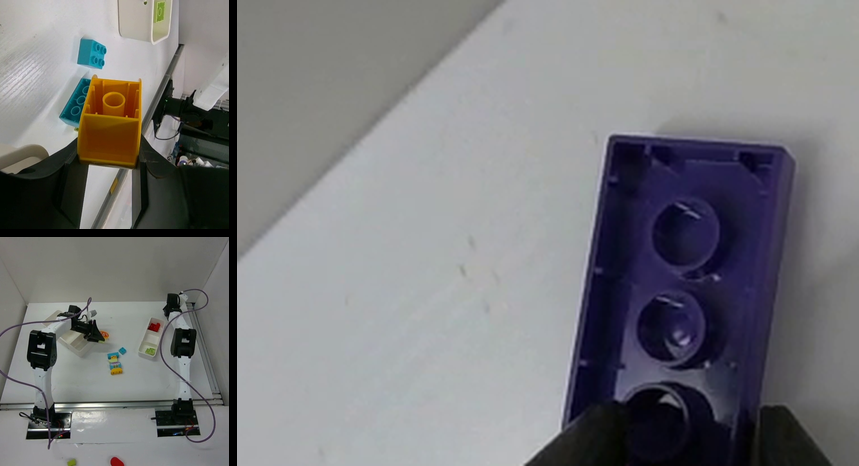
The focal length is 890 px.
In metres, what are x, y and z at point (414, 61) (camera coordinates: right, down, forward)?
(-0.026, -0.034, 0.187)

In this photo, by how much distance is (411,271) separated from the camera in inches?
7.24

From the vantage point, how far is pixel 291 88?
0.182 meters

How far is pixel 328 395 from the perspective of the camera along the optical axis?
18.8cm

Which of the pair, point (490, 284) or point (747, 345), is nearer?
point (747, 345)

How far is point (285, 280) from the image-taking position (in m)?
0.199

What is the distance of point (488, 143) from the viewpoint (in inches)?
7.11

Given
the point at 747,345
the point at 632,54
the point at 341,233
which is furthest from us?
the point at 341,233

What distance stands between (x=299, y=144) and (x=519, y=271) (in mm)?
54

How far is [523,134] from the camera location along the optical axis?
17.7cm

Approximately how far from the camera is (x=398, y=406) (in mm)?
180

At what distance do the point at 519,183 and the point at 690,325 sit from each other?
1.88 inches

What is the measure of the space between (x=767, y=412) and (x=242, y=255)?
124 millimetres

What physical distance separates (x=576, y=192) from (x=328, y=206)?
0.057 m

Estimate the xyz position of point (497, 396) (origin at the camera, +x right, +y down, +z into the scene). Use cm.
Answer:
(-0.9, 3.1, 16.9)

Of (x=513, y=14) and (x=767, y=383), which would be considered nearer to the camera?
(x=767, y=383)

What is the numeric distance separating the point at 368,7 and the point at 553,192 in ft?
0.155

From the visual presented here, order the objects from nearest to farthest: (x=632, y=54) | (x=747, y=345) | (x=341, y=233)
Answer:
(x=747, y=345) → (x=632, y=54) → (x=341, y=233)

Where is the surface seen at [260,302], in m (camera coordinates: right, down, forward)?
(-0.059, 0.015, 0.201)

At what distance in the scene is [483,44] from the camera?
0.607ft

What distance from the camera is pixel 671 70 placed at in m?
0.164

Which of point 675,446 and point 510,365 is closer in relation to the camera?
point 675,446

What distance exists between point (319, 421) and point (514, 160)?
0.219ft
